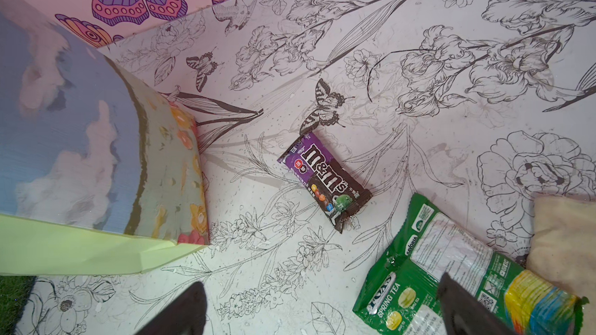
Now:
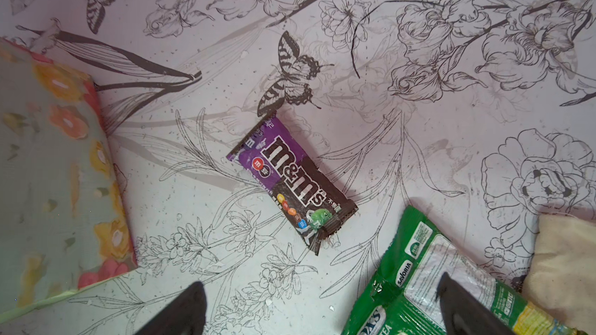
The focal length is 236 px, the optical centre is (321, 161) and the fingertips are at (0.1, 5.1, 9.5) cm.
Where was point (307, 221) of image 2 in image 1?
[333, 204]
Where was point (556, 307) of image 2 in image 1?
[559, 279]
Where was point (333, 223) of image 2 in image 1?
[354, 208]
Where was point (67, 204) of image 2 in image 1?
[179, 184]
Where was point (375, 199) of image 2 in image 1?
[388, 191]
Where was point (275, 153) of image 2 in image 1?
[310, 155]
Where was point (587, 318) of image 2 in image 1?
[594, 292]
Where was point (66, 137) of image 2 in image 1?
[183, 146]
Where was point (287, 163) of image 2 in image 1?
[319, 162]
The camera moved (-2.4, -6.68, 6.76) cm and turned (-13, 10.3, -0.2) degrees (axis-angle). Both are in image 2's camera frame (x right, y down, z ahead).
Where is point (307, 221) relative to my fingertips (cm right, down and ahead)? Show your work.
In image 1: (333, 204)
Lens distortion: small
Corrected for the turn = (333, 204) rotated by (13, -10.3, 0.2) degrees = (290, 150)
Parallax in y = 150 − 221 = -71 px
Pixels from centre = 150 − 161 = -11 px
Depth = (focal length × move down − pixels from centre × move ahead) / parallax = (236 × (-6.68) − (-11) × 6.76) / (-71) = (-1576.48 − (-74.36)) / (-71) = -1502.12 / (-71) = 21.2 cm
Right of the camera ≈ -1.3 cm
Down from the camera ≈ 5.1 cm
Offset = (right, down, depth) − fingertips = (-1.3, 5.1, 21.2) − (0.1, 5.1, 9.5) = (-1.4, 0.0, 11.7) cm
Between the fingers? no
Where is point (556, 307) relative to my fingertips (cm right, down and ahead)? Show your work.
In image 1: (559, 279)
Lens distortion: small
Corrected for the turn = (559, 279) rotated by (13, -10.3, 0.2) degrees = (473, 208)
Parallax in y = 208 − 307 = -99 px
Pixels from centre = 208 − 161 = 47 px
Depth = (focal length × move down − pixels from centre × move ahead) / parallax = (236 × (-6.68) − 47 × 6.76) / (-99) = (-1576.48 − 317.72) / (-99) = -1894.2 / (-99) = 19.1 cm
Right of the camera ≈ 19.0 cm
Down from the camera ≈ 10.9 cm
Offset = (right, down, depth) − fingertips = (19.0, 10.9, 19.1) − (0.1, 5.1, 9.5) = (18.9, 5.8, 9.6) cm
Between the fingers? no
